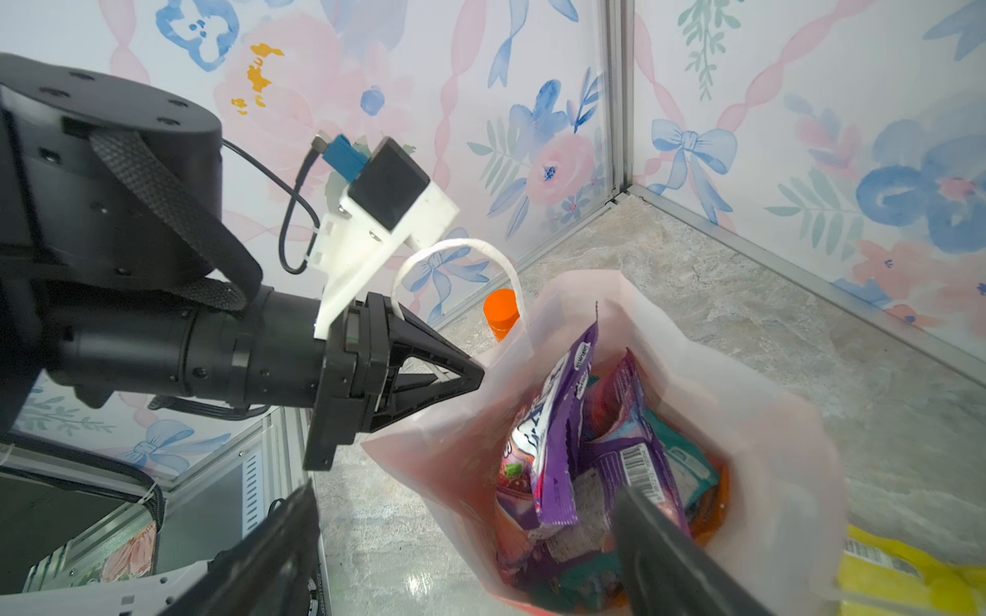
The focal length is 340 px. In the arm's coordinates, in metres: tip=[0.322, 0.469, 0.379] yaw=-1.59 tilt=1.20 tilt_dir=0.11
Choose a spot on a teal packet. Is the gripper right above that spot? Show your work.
Teal packet: pixel (688, 468)
Spot straight below the gripper: (577, 592)
Gap right in the picture ~ 0.109 m
Gap up in the picture ~ 0.060 m
Picture right, in the arm's axes = (cos(yaw), sin(yaw)) = (cos(-1.59), sin(-1.59)) = (-0.019, -1.000)
Picture up, in the arm's axes = (-sin(yaw), cos(yaw)) = (1.000, -0.019)
Move = gap right * picture right + gap up * picture up = 0.109 * (-0.019, -1.000) + 0.060 * (1.000, -0.019) = (0.058, -0.110) m
Goal = tip + move = (0.322, 0.469) + (0.058, -0.110) = (0.380, 0.359) m
Distance to move = sqrt(0.058**2 + (-0.110)**2) = 0.124 m
Lined up (within 0.02 m)? 0.124 >= 0.02, so no
